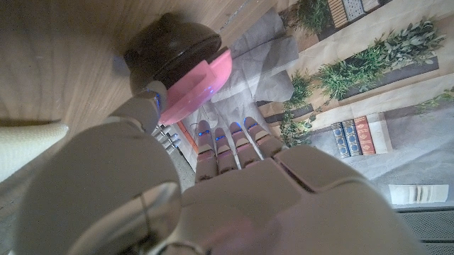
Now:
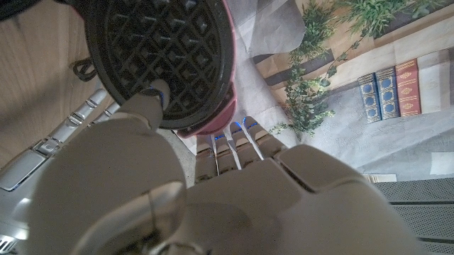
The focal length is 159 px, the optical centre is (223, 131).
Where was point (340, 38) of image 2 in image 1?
[317, 97]
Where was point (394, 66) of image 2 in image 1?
[352, 119]
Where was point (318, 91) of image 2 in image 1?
[304, 130]
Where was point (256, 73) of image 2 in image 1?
[258, 113]
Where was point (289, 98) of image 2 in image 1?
[283, 133]
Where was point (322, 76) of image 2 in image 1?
[306, 121]
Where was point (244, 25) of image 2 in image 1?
[252, 80]
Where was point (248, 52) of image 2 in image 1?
[253, 97]
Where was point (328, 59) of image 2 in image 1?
[309, 109]
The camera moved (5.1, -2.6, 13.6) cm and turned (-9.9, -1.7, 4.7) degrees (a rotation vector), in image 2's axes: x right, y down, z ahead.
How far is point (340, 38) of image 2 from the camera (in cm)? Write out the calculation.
In image 1: (317, 97)
Lens distortion: small, but non-square pixels can throw off triangulation
Depth by eye: about 35.4 cm
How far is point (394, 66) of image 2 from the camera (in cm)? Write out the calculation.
In image 1: (352, 119)
Lens distortion: small, but non-square pixels can throw off triangulation
Depth by eye: about 35.1 cm
